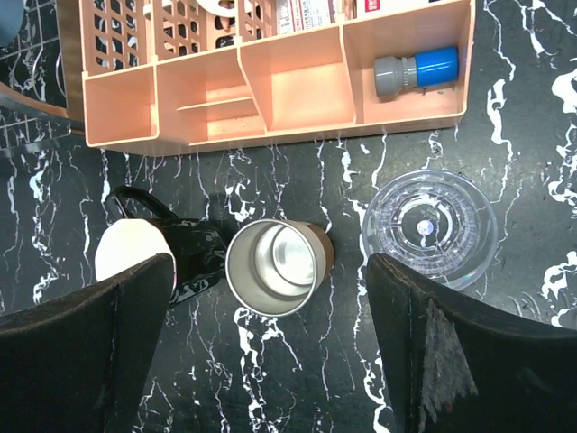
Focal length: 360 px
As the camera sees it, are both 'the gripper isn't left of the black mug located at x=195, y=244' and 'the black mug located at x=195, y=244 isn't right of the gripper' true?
Yes.

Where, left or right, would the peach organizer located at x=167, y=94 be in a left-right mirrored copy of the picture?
Right.

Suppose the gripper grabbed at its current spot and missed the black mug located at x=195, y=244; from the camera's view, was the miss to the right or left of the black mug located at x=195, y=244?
Right.

